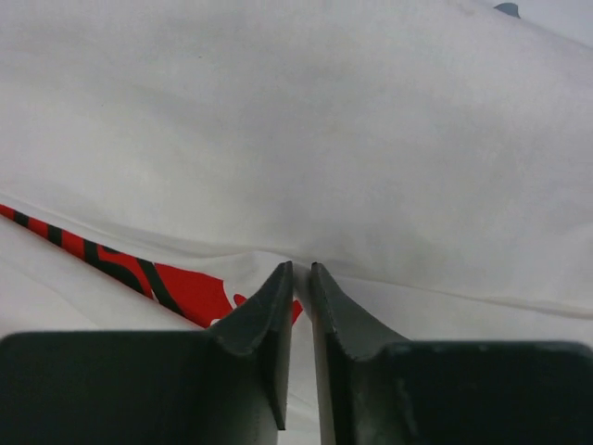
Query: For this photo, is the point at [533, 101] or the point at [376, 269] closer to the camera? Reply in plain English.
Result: Looking at the point at [533, 101] and the point at [376, 269], the camera sits closer to the point at [533, 101].
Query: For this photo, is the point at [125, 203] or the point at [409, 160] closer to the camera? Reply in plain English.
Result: Looking at the point at [125, 203] and the point at [409, 160], the camera sits closer to the point at [409, 160].
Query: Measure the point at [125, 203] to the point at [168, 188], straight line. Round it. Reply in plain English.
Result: Straight-line distance, the point at [125, 203] to the point at [168, 188]: 2 cm.
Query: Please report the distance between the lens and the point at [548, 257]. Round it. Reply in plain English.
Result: Looking through the camera, the point at [548, 257] is about 14 cm away.
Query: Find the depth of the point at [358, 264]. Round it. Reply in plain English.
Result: From the viewpoint of this photo, the point at [358, 264] is 15 cm away.
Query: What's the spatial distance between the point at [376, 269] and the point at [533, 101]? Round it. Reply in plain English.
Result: Between the point at [376, 269] and the point at [533, 101], the distance is 8 cm.
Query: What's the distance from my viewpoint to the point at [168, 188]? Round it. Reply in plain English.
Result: From the viewpoint of this photo, the point at [168, 188] is 16 cm away.
